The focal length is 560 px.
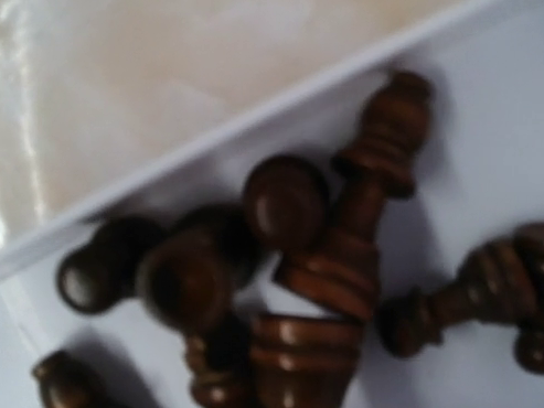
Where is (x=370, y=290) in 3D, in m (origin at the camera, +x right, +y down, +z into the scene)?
(0.015, 0.013, 0.084)

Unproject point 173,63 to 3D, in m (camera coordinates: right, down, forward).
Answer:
(-0.018, -0.026, 0.103)

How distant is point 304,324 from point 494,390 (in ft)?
0.167

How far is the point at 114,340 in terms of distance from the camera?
10.8 centimetres

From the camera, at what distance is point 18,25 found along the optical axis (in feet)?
0.341

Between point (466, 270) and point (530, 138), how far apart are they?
0.029m

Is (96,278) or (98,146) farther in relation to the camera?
(98,146)

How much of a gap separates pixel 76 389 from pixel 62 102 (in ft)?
0.180

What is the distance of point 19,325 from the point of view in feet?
0.359

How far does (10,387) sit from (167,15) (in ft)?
0.273

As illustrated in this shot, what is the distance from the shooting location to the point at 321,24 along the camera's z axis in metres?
0.101

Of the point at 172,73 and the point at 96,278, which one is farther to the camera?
the point at 172,73

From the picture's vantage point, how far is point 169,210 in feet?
0.343

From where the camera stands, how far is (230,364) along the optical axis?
3.70 inches

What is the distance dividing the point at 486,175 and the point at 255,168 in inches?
1.74

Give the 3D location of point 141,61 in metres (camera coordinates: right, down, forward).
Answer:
(-0.025, -0.027, 0.104)

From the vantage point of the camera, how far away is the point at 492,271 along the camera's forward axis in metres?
0.091

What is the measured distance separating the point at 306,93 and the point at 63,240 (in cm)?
5.5

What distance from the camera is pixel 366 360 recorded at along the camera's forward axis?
0.105 metres

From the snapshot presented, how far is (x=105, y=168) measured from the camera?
0.106 meters
